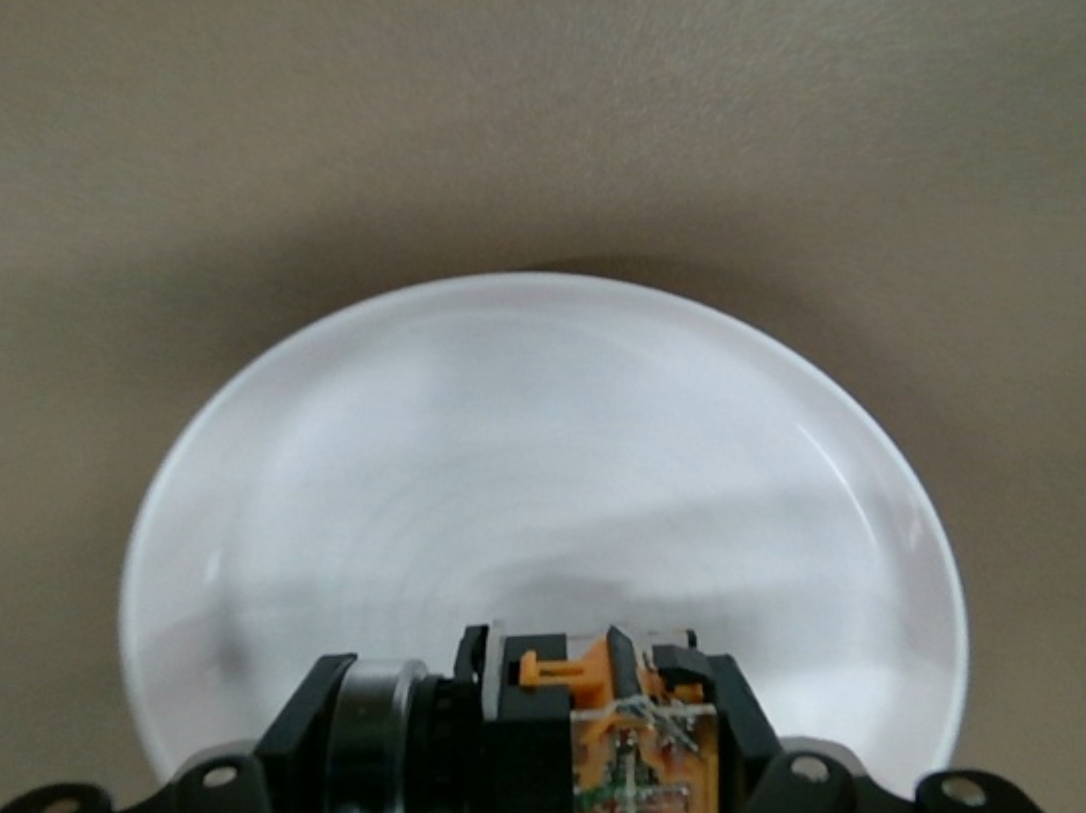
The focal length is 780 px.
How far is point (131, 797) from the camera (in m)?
0.203
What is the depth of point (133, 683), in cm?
17.5
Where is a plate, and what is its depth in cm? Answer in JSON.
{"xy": [545, 454], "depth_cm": 16.7}
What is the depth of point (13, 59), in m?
0.151
